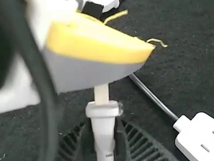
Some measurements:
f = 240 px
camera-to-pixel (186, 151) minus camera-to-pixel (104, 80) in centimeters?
6.2 centimeters
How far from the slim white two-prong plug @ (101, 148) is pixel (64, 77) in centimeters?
5.4 centimeters
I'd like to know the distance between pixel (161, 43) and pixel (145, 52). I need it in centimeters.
11.4 centimeters
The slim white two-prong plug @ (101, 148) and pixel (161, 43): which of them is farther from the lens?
pixel (161, 43)
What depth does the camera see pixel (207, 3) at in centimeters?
23.1 centimeters
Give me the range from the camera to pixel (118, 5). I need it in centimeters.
23.7 centimeters
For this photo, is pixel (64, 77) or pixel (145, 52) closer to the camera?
pixel (64, 77)
